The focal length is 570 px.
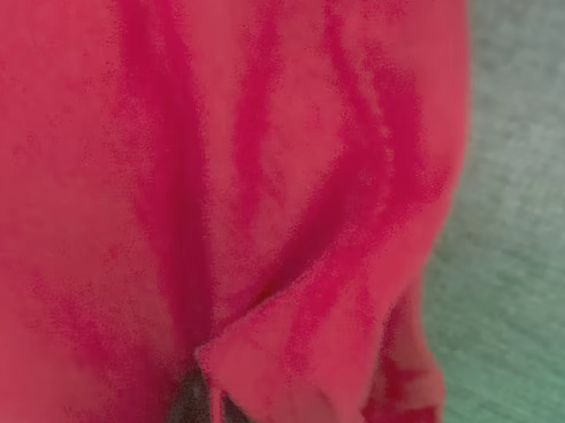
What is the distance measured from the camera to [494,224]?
82 mm

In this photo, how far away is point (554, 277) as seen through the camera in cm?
8.2

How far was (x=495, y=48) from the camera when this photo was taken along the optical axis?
0.081m

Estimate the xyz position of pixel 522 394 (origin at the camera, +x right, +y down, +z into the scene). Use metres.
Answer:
(0.035, 0.027, 0.084)

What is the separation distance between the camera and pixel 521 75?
81 millimetres

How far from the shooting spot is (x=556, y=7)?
0.080 m

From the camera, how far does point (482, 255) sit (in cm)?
8.3

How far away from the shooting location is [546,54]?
0.265 ft

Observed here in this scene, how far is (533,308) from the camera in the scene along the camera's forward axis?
8.3cm

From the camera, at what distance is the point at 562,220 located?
0.082 m
